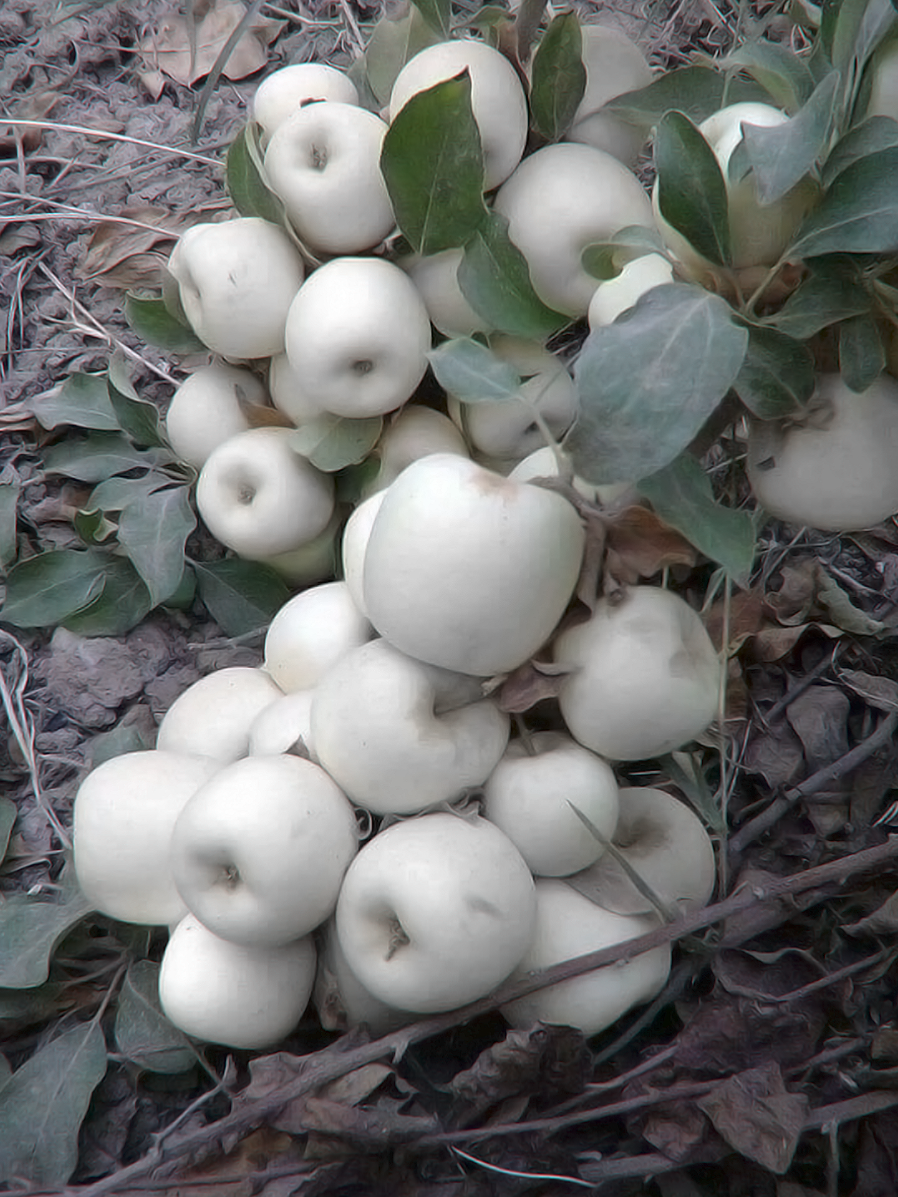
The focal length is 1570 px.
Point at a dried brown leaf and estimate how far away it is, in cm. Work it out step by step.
Pixel: (758, 1116)
Opposite edges: (726, 1080), (793, 1154)
Size in the image = √((793 − 726)² + (1154 − 1080)²) = 100 px
Actual size ≈ 3.8 cm
Distance = focal length × actual size ÷ size in the image = 1570 × 3.8 ÷ 100 = 59.7 cm
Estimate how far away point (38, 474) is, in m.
0.838
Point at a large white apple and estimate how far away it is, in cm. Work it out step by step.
Pixel: (468, 567)
Opposite edges: (365, 550), (576, 581)
Size in the image = √((576 − 365)² + (581 − 550)²) = 213 px
Actual size ≈ 7.8 cm
Distance = focal length × actual size ÷ size in the image = 1570 × 7.8 ÷ 213 = 57.5 cm
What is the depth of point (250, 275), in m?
0.702
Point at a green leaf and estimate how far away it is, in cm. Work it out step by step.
Pixel: (651, 381)
Opposite edges: (584, 477), (714, 297)
Size in the image = √((714 − 584)² + (477 − 297)²) = 222 px
Actual size ≈ 7.4 cm
Distance = focal length × actual size ÷ size in the image = 1570 × 7.4 ÷ 222 = 52.3 cm
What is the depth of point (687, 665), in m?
0.600
